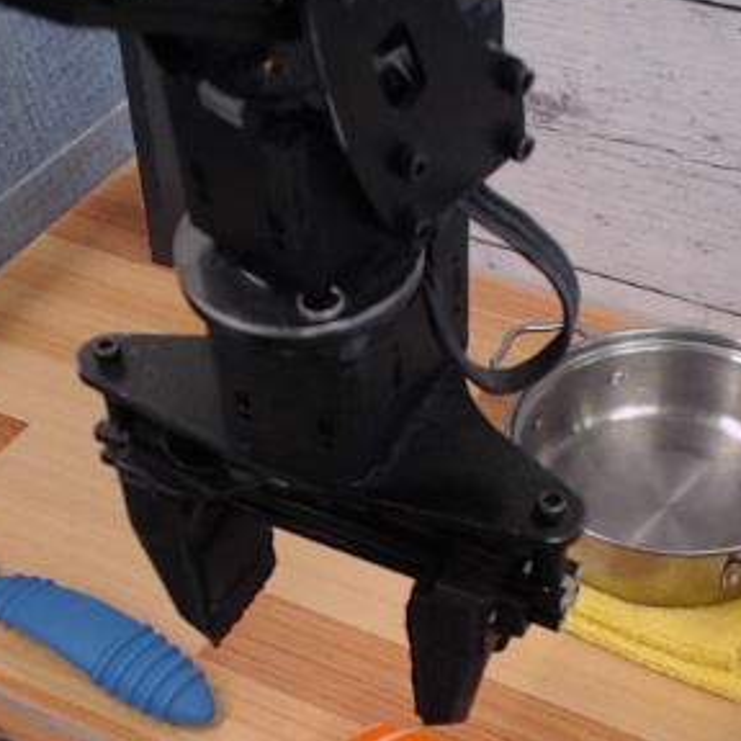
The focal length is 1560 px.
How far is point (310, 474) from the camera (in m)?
0.277
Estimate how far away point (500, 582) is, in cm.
28.3
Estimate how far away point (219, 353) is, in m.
0.263
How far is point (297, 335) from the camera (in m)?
0.240
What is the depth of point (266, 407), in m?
0.268
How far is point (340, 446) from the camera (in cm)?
26.7
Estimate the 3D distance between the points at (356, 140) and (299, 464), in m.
0.077
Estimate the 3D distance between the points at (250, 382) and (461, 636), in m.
0.061
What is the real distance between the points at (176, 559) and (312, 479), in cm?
5.0
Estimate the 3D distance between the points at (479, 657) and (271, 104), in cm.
11.5
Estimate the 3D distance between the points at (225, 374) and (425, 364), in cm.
3.8
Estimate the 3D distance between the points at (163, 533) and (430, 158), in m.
0.111
